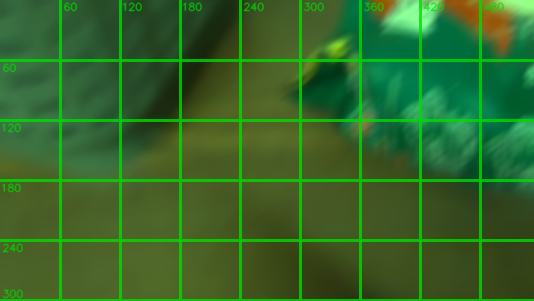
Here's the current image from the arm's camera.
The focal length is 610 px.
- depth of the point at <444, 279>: 303 millimetres
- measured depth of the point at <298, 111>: 384 millimetres
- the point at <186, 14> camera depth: 360 millimetres
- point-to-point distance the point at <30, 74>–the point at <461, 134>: 209 millimetres
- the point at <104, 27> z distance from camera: 284 millimetres
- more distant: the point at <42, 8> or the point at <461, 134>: the point at <461, 134>
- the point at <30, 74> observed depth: 286 millimetres
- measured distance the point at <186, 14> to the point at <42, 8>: 119 millimetres
